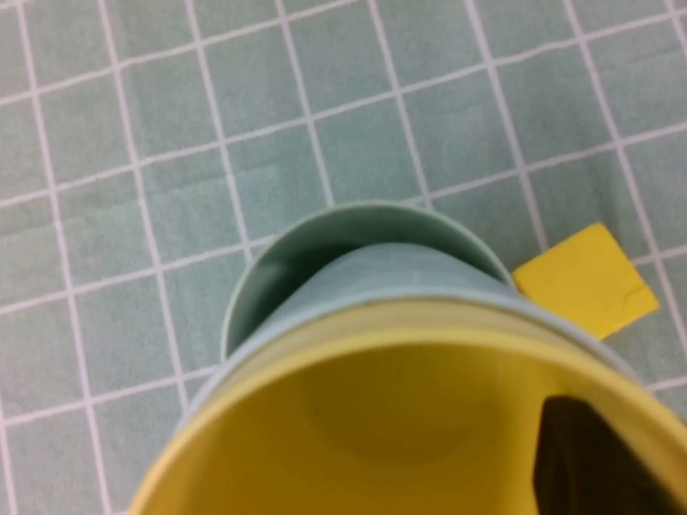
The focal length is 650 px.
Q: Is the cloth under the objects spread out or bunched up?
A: Spread out
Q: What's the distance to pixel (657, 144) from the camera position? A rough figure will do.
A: Approximately 275 mm.
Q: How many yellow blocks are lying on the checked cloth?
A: One
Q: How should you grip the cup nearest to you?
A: Gently, by its rim
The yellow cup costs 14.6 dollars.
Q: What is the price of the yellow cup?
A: 14.6 dollars
